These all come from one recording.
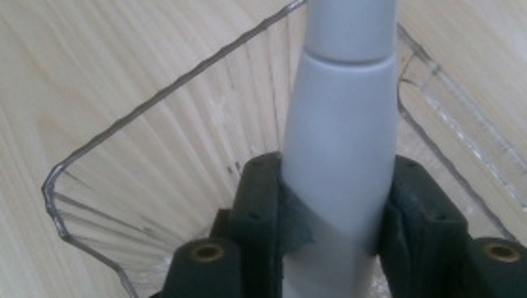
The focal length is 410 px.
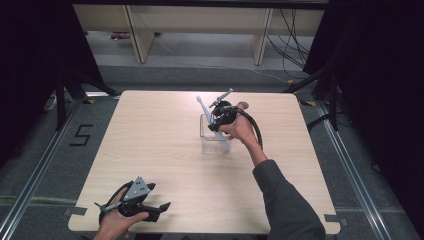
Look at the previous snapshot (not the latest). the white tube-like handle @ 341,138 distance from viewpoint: 79 mm
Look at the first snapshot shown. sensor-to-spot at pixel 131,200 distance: 206 mm
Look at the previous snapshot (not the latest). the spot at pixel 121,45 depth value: 236 mm
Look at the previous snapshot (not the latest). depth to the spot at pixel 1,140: 220 mm
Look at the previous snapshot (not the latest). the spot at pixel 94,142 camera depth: 215 mm
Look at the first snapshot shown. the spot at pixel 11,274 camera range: 197 mm
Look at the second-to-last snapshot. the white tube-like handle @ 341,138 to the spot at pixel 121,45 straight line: 192 mm
